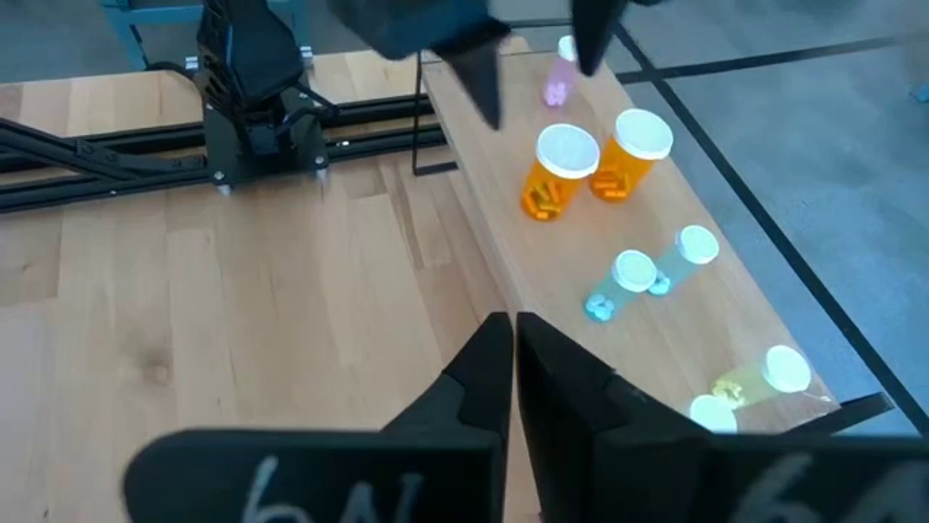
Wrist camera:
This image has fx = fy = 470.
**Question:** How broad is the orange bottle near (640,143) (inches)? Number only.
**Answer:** 1.5

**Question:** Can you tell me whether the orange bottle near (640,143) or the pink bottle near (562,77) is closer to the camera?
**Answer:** orange bottle

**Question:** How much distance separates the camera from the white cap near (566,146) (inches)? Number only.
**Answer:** 13.4

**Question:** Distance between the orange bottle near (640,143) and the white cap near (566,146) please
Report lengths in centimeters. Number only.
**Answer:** 6.0

